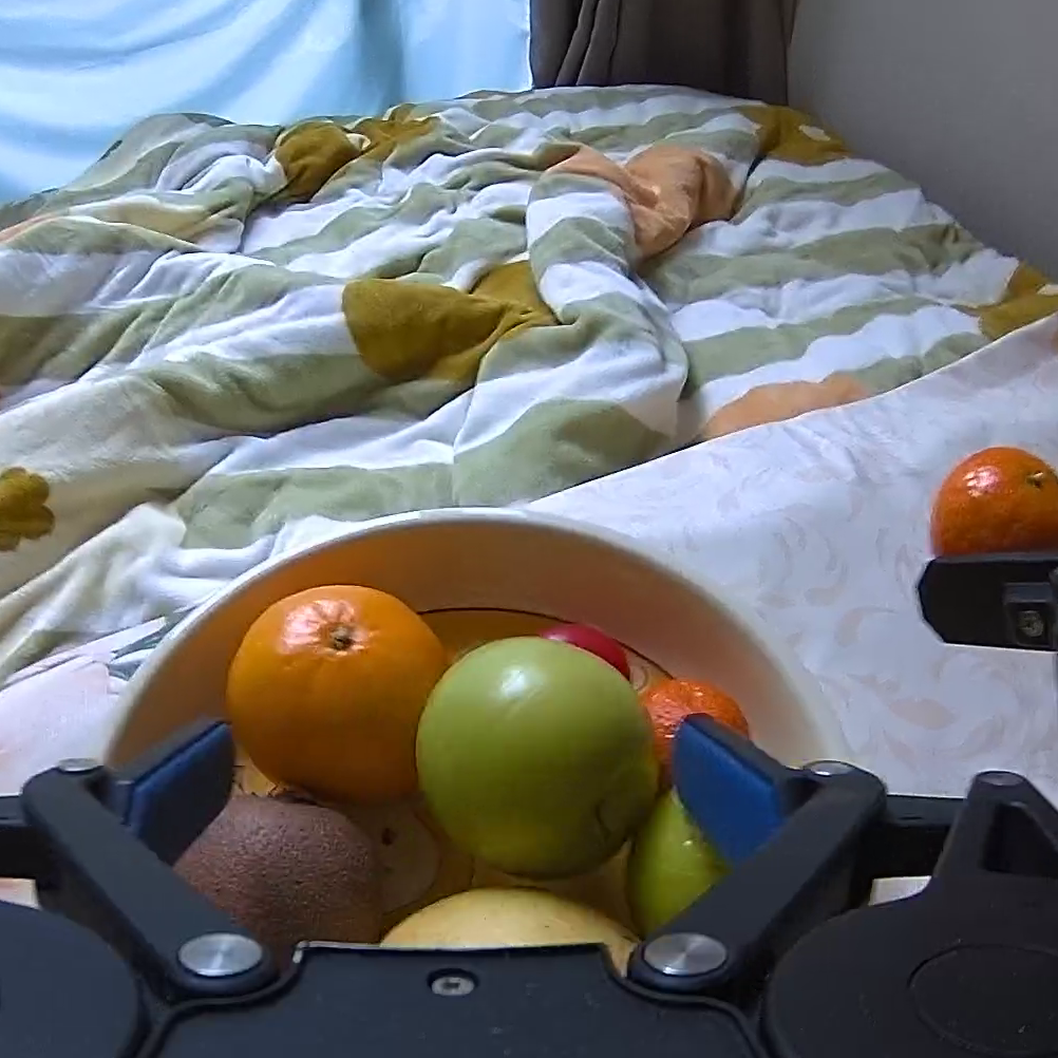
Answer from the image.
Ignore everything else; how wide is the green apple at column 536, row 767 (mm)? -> 52mm
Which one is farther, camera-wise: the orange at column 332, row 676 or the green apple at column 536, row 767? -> The orange
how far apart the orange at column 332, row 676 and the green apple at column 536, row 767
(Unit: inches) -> 2.1in
